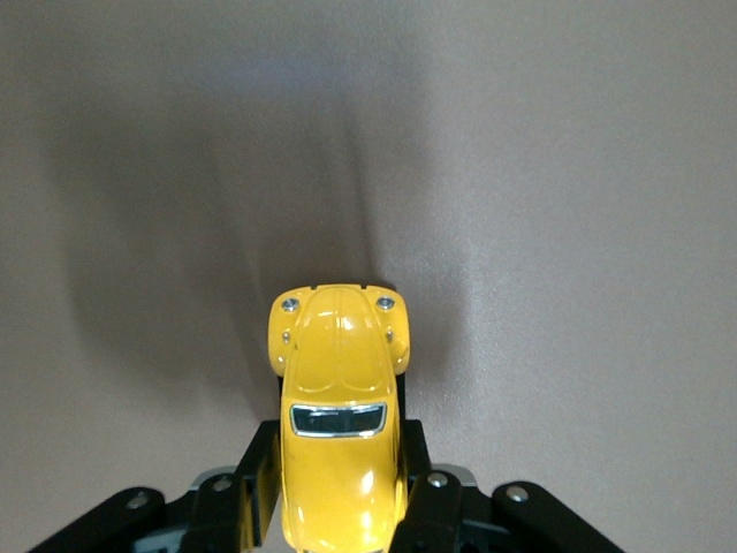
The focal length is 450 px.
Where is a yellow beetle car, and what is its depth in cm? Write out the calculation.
Position in the image: (339, 336)
Opposite edges: (281, 418), (399, 418)
Apparent size = 399 - 281 = 118 px
Real size ≈ 3.4 cm
Depth = focal length × real size / apparent size = 450 × 3.4 / 118 = 13.0 cm
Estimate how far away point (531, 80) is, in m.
0.149
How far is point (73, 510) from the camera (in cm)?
17.2
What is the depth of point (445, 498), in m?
0.108
